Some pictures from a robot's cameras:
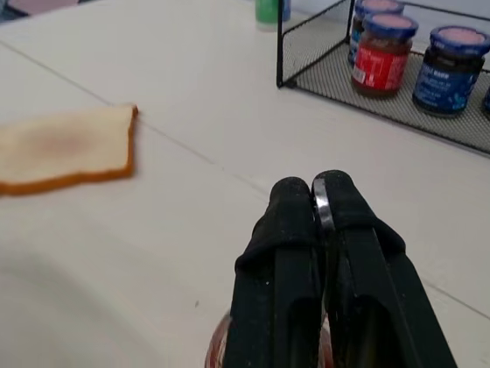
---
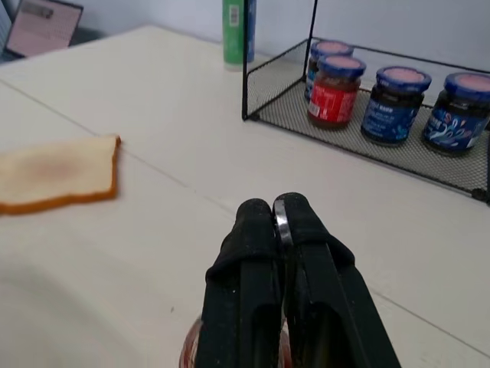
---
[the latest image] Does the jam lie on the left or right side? right
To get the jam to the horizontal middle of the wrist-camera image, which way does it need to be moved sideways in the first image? left
